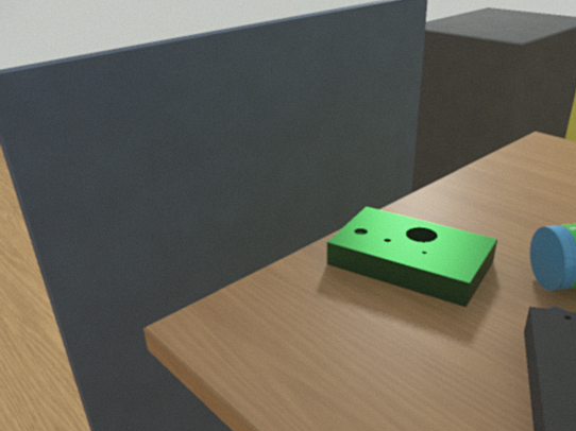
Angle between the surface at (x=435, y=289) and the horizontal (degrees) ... 90 deg
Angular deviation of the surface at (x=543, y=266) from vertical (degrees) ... 0 deg
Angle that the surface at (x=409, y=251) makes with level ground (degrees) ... 0 deg
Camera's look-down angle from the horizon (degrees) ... 28 deg
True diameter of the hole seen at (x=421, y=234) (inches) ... 1.4 inches
